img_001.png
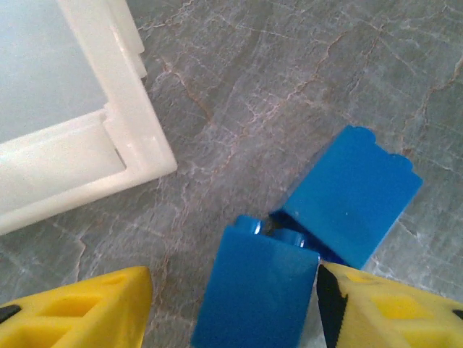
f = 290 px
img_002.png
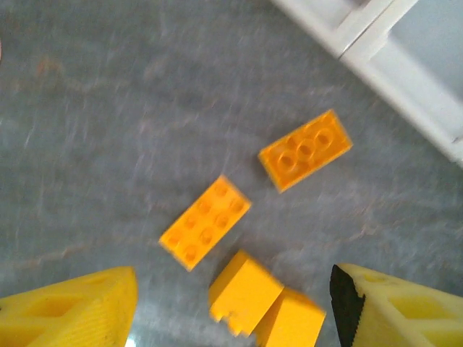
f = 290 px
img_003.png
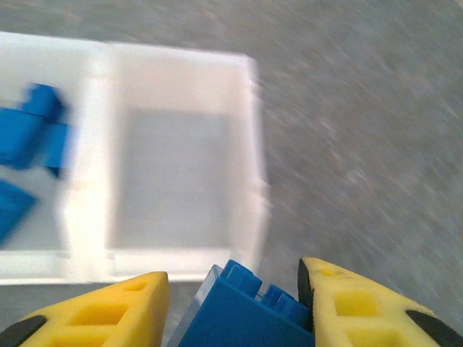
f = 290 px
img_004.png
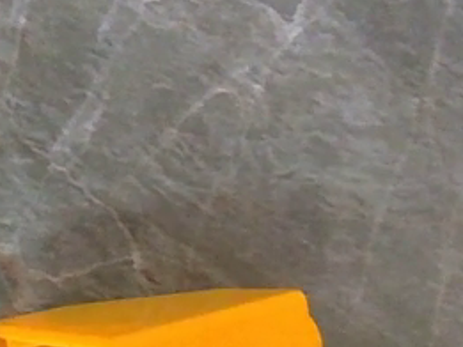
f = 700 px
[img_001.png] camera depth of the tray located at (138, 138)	86 mm
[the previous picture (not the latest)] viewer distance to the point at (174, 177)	273 mm
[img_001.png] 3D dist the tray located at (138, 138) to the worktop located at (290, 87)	81 mm
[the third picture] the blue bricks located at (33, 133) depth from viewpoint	241 mm
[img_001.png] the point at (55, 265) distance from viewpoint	119 mm
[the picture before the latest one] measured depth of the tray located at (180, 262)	208 mm
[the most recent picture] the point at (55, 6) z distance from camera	99 mm
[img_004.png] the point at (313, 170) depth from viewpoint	99 mm
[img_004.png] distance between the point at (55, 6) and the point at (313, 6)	37 mm
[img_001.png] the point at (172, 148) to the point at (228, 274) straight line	64 mm
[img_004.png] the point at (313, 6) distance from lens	100 mm
